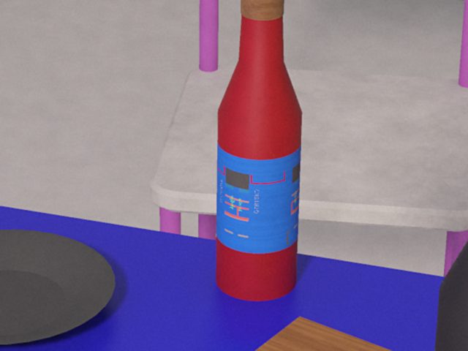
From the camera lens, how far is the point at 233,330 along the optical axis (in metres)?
1.297

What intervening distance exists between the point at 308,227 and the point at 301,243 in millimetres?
57

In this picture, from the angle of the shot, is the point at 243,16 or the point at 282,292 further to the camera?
the point at 282,292

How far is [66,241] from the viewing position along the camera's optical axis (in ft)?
4.496

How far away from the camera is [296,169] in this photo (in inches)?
51.26

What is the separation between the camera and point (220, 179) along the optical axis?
4.291 ft

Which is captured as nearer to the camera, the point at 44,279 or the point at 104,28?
the point at 44,279

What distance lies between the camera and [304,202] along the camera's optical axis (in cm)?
233.0

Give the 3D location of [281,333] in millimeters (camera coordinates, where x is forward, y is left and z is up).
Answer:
(1290, -33, -111)

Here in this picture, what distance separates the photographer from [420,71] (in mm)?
3835

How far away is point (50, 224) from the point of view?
1.432 meters

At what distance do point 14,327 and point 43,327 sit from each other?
0.022 meters

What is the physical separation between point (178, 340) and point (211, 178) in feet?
3.621

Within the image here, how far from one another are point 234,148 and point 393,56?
2650 millimetres

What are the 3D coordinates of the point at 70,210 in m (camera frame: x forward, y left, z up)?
(3.268, 0.292, -0.062)

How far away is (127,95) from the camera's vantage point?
12.162ft
